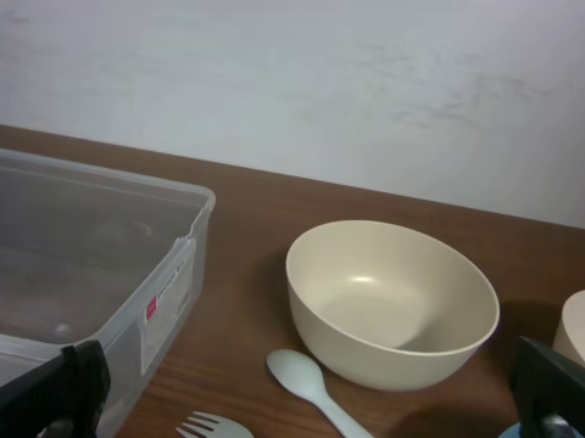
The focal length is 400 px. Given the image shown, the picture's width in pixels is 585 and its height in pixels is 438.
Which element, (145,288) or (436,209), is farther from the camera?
(436,209)

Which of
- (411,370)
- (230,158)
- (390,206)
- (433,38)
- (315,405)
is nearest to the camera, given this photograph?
(411,370)

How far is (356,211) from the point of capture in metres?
0.563

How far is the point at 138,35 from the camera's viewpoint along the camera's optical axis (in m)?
0.581

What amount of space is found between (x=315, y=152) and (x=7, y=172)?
1.308 ft

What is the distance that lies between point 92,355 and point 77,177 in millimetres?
299

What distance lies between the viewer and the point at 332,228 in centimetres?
36.9

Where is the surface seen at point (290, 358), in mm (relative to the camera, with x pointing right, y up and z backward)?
(-1, -107, -304)

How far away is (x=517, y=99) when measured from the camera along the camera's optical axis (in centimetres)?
53.7

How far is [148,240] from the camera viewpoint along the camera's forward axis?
0.362 meters

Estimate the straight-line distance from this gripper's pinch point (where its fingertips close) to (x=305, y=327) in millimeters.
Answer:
197

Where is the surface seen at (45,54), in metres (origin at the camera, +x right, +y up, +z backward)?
(-0.385, 0.258, -0.617)

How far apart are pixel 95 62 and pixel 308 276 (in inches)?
19.74

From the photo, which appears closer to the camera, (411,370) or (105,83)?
(411,370)

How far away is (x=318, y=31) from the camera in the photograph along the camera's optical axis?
0.538 meters

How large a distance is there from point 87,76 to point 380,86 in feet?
1.493

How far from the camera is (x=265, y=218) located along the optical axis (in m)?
0.512

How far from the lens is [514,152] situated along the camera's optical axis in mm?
570

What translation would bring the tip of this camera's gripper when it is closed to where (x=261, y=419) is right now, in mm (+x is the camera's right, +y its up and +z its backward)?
(-22, -100, -169)

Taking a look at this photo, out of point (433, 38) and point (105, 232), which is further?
point (433, 38)

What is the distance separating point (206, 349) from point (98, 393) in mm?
228

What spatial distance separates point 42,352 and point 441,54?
0.547m

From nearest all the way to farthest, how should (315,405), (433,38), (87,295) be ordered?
1. (315,405)
2. (87,295)
3. (433,38)

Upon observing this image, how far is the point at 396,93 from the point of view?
1.834 feet

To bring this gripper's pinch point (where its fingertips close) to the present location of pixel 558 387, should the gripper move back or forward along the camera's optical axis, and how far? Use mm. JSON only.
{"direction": "back", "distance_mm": 19}

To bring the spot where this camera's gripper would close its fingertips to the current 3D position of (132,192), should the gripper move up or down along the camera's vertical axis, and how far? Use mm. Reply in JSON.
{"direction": "up", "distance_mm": 57}

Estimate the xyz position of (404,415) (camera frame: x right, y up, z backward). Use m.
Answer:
(0.080, -0.140, -0.279)
